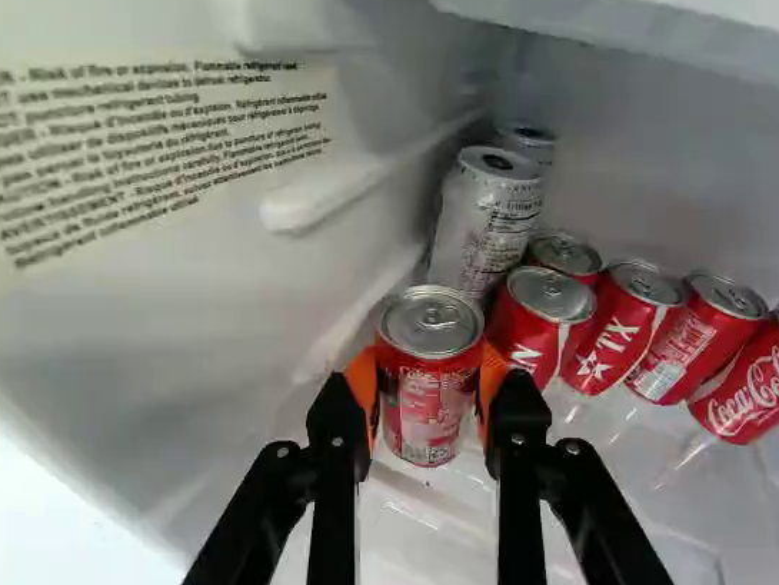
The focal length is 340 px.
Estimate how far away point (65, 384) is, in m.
0.072
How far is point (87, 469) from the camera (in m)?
0.084
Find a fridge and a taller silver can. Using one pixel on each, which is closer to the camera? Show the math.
Fridge: pixel (209, 136), depth ≈ 8.3 cm
Taller silver can: pixel (492, 188), depth ≈ 19.8 cm
Comparison: 8.3 < 19.8
Closer to the camera: fridge
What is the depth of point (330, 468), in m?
0.115
